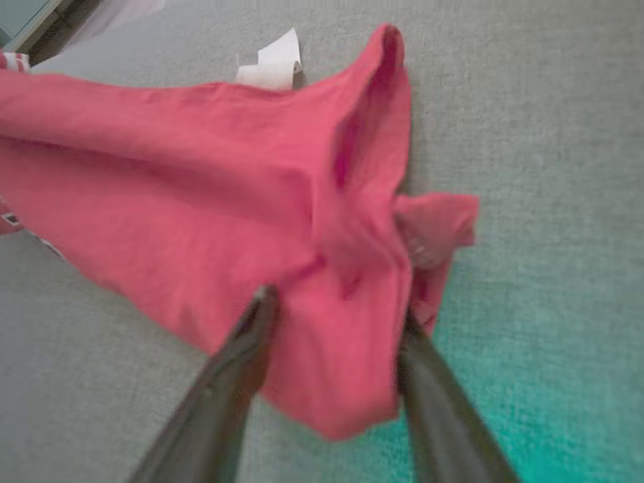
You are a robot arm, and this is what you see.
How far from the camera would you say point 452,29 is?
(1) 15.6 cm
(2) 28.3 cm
(1)
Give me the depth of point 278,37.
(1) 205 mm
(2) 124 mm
(1)
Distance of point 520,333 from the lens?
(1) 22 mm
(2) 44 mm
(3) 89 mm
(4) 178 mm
(3)
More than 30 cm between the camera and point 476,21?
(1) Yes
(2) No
(2)
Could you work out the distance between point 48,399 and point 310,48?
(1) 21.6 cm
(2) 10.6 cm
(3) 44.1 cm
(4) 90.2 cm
(1)
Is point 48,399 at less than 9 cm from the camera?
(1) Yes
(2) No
(2)
